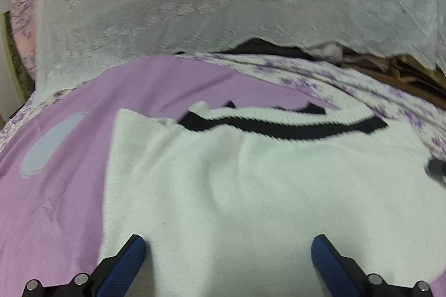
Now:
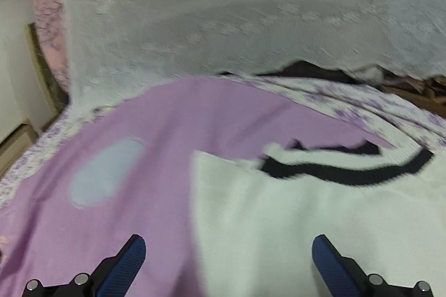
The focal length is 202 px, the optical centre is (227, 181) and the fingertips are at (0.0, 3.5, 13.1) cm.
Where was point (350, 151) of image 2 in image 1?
[288, 111]
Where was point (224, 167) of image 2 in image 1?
[143, 122]
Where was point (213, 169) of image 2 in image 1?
[132, 123]
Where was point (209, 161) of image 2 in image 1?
[130, 117]
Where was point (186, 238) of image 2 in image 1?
[101, 189]
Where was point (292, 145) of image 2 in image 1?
[224, 105]
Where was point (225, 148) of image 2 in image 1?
[157, 111]
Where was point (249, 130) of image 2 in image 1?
[185, 96]
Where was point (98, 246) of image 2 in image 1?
[32, 206]
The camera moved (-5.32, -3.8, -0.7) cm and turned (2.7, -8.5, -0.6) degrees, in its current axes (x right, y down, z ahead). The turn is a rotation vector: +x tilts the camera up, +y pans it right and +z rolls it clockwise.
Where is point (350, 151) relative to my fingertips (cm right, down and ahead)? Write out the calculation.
Same point in image 1: (288, 111)
Lens distortion: large, but it mostly cancels out here
Corrected for the turn = (288, 111) rotated by (-2.7, 8.5, 0.6) degrees = (322, 119)
Shift in y = 119 - 151 = -32 px
Pixels from centre = 119 - 181 = -62 px
Depth = (focal length * move down - pixels from centre * move ahead) / shift = (202 * (-3.8) - (-62) * (-0.7)) / (-32) = (-767.6 - 43.4) / (-32) = -811 / (-32) = 25.3 cm
Right of the camera ~ 17.9 cm
Down from the camera ~ -4.3 cm
Offset = (right, down, depth) - fingertips = (17.9, -4.3, 25.3) - (0.0, 3.5, 13.1) = (17.9, -7.8, 12.2) cm
Between the fingers? no
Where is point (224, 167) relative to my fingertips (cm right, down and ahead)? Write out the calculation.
Same point in image 1: (143, 122)
Lens distortion: too large to triangulate
Estimated depth ~ 20.9 cm
Right of the camera = (x - centre x) * depth / focal length = (224 - 227) * 20.9 / 202 = -0.3 cm
Down from the camera = (y - centre y) * depth / focal length = (167 - 181) * 20.9 / 202 = -1.4 cm
Offset = (right, down, depth) - fingertips = (-0.3, -1.4, 20.9) - (0.0, 3.5, 13.1) = (-0.3, -4.9, 7.8) cm
Between the fingers? no
